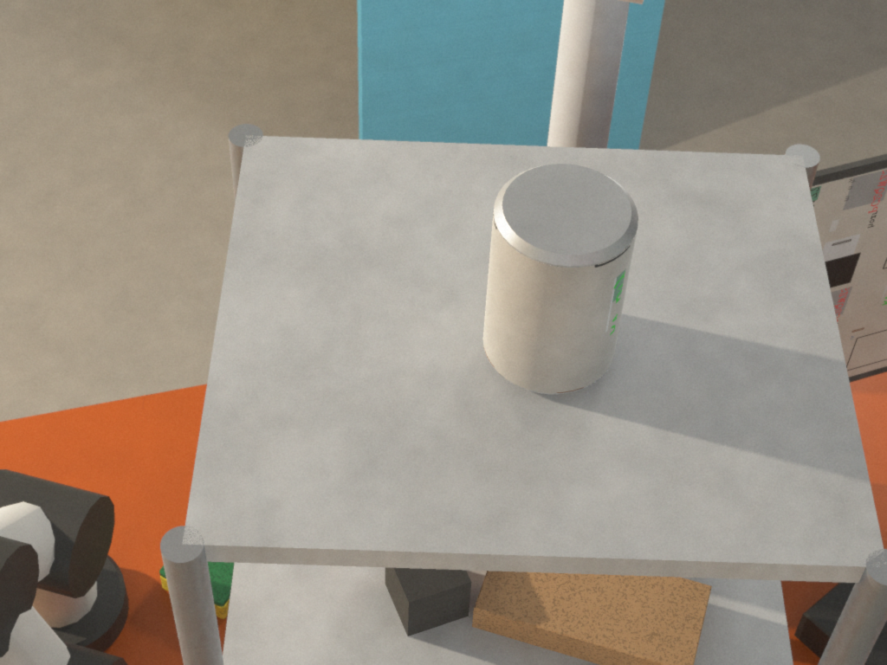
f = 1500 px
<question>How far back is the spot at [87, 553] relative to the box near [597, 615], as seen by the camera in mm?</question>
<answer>The spot at [87, 553] is more remote from the camera than the box near [597, 615] by 352 millimeters.</answer>
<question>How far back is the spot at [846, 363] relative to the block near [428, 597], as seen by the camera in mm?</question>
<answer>The spot at [846, 363] is more remote from the camera than the block near [428, 597] by 534 millimeters.</answer>
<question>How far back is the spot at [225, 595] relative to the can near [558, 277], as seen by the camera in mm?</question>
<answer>The spot at [225, 595] is more remote from the camera than the can near [558, 277] by 638 millimeters.</answer>
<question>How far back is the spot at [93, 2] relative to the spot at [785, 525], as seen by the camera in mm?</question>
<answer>The spot at [93, 2] is more remote from the camera than the spot at [785, 525] by 2673 millimeters.</answer>
